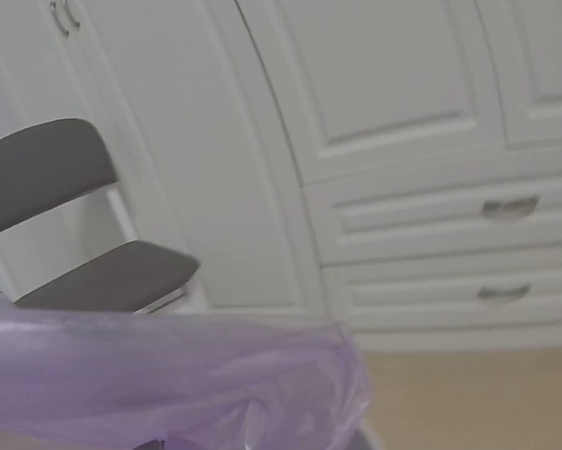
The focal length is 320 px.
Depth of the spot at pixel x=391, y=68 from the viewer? Estimated at 0.567 m.
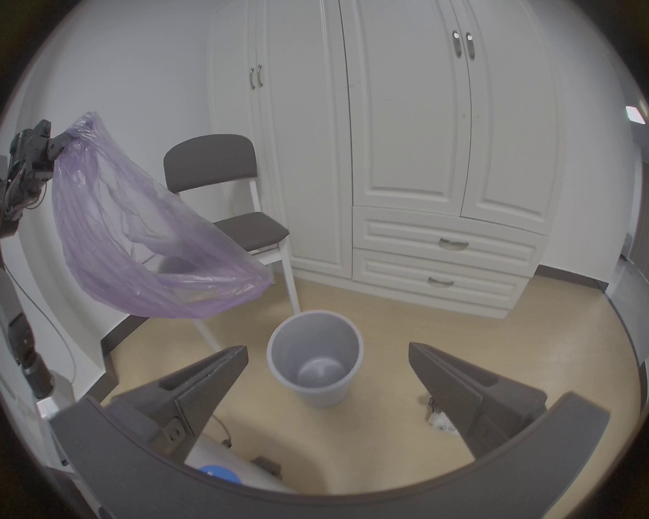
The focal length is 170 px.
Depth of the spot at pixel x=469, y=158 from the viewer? Estimated at 0.408 m.
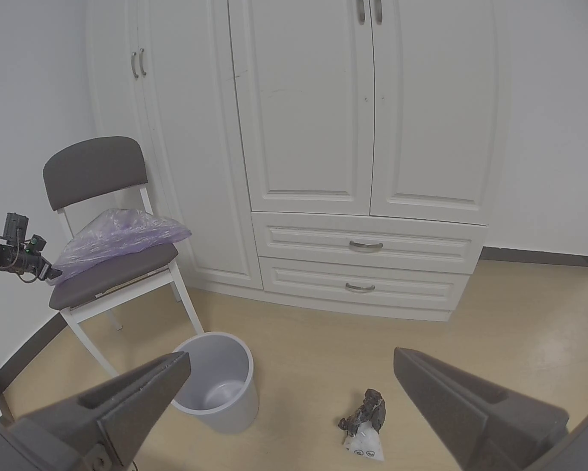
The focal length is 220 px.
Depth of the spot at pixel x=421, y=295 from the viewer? Estimated at 0.748 m.
